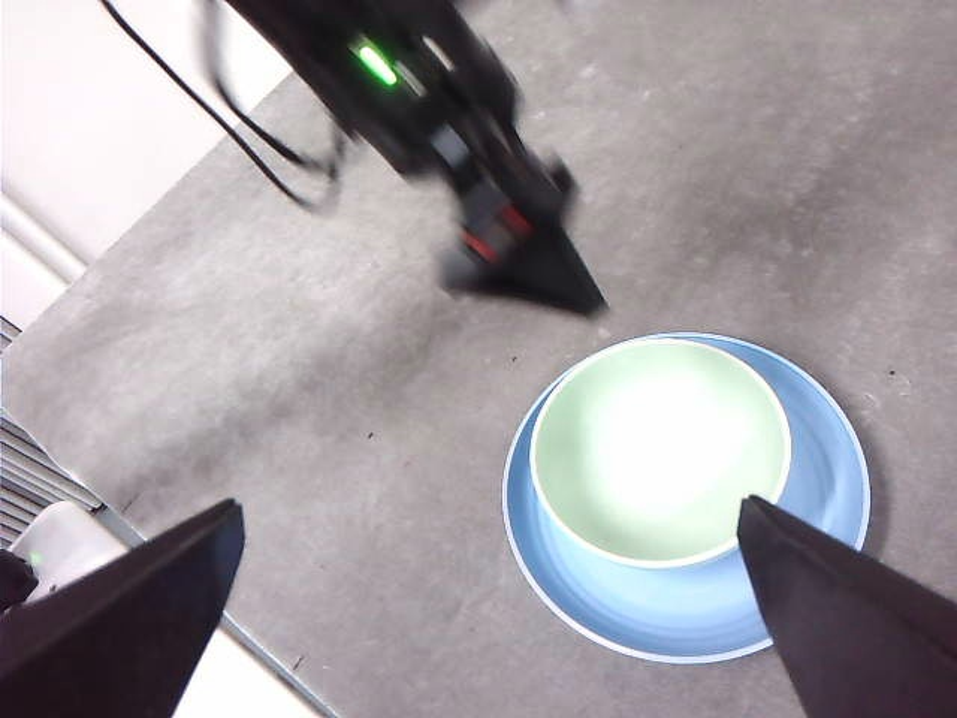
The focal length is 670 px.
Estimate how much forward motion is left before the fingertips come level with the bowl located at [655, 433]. 27.0cm
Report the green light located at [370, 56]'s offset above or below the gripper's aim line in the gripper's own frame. 8.6cm up
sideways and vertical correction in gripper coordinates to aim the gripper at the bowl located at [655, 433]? 10.3cm right, then 12.4cm down
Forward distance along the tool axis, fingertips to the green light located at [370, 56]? 19.0cm
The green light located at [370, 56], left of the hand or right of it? Left
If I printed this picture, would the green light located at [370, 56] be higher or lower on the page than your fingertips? Higher
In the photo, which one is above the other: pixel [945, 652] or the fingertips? The fingertips
